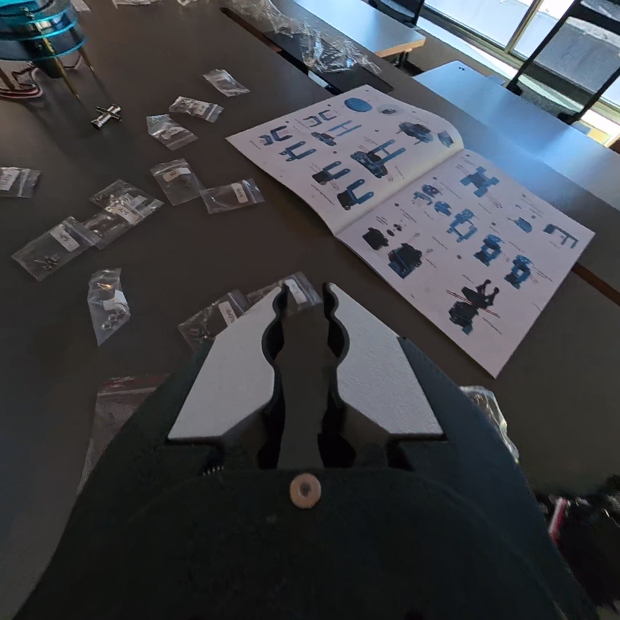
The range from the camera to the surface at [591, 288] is 30.1 cm.
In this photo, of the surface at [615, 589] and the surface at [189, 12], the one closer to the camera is the surface at [615, 589].
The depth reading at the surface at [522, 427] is 22.1 cm.
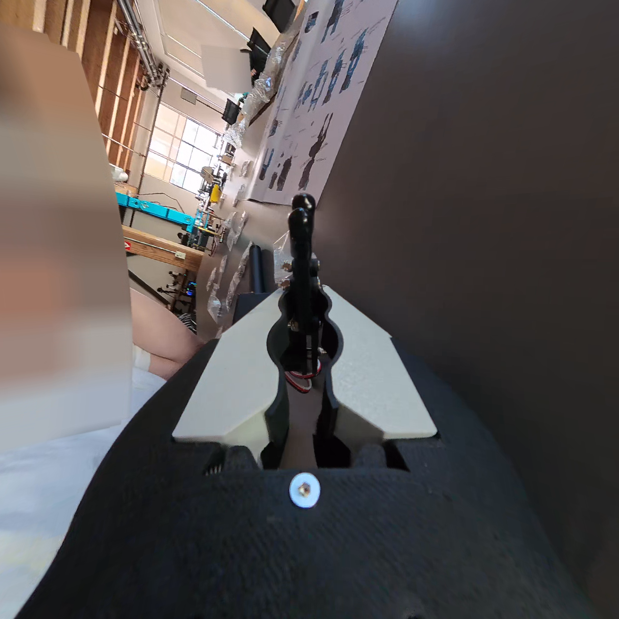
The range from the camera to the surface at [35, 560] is 16.3 cm.
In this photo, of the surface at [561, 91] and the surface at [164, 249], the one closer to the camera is the surface at [561, 91].
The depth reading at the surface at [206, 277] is 81.1 cm.
